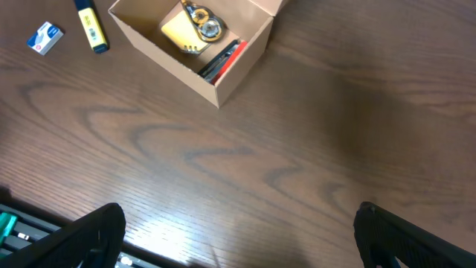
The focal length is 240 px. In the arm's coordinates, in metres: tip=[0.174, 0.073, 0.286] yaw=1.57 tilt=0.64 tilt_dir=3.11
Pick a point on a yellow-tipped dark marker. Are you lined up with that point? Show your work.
Yellow-tipped dark marker: at (98, 43)
Going straight down, the gripper lands at: (231, 194)
Offset right in the image ~ -0.230 m
Offset up in the image ~ 0.250 m
Image right, in the arm's axes = (cos(yaw), sin(yaw)) = (cos(1.57), sin(1.57)) = (0.001, 1.000)
Image up, in the arm's axes = (-sin(yaw), cos(yaw)) = (-1.000, 0.001)
Move = offset right * image right + offset up * image up = -0.230 * (0.001, 1.000) + 0.250 * (-1.000, 0.001) = (-0.250, -0.230) m
Goal = tip + move = (0.174, 0.073) + (-0.250, -0.230) = (-0.076, -0.157) m
Length of the move = sqrt((-0.250)**2 + (-0.230)**2) = 0.340 m
Lined up (within 0.02 m)? 0.340 >= 0.02, so no
